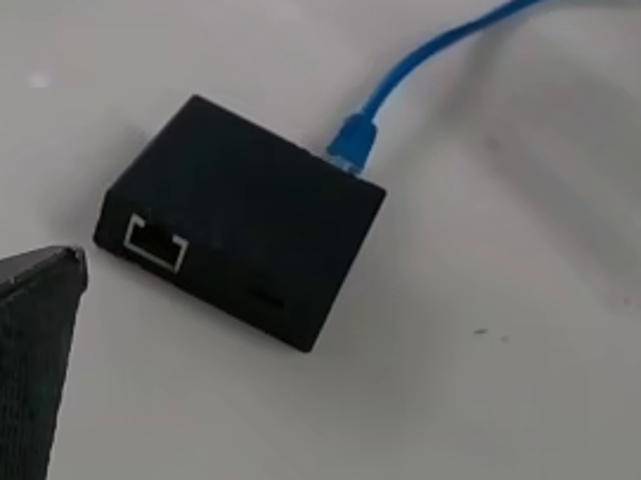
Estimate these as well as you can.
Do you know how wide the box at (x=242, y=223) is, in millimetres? Roughly 54 mm
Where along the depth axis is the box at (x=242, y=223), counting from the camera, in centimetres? Roughly 20.7 cm
